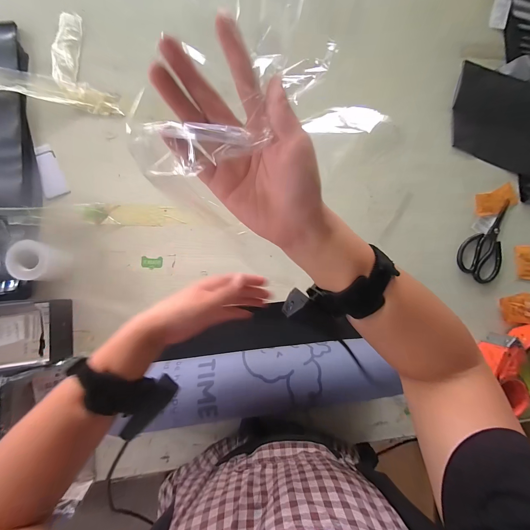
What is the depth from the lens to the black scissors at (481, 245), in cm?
57.6
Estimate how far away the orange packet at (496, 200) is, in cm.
59.2
